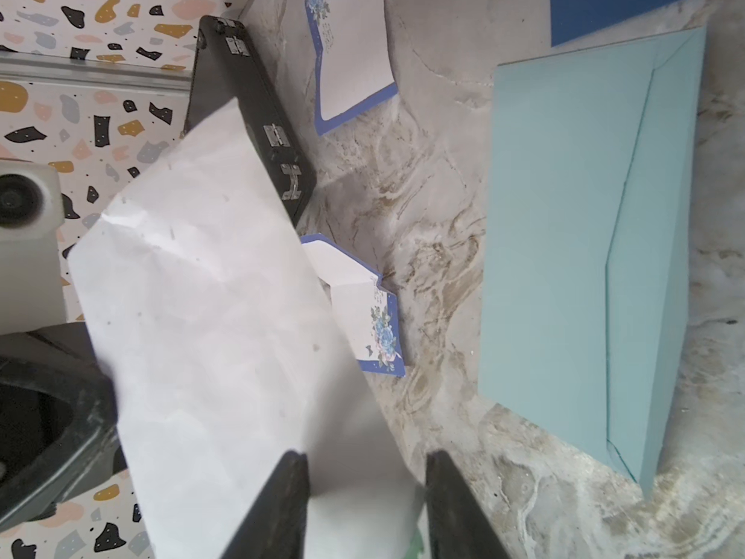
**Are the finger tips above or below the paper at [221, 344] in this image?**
Below.

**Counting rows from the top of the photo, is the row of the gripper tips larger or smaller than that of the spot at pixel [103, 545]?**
Smaller.

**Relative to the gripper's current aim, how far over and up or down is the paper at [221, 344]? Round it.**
4 centimeters to the left, then 2 centimeters up.

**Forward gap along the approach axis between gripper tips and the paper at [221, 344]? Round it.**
Roughly 2 centimeters.

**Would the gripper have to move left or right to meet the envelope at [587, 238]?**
Right.

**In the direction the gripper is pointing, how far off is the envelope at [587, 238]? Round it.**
Roughly 15 centimeters.

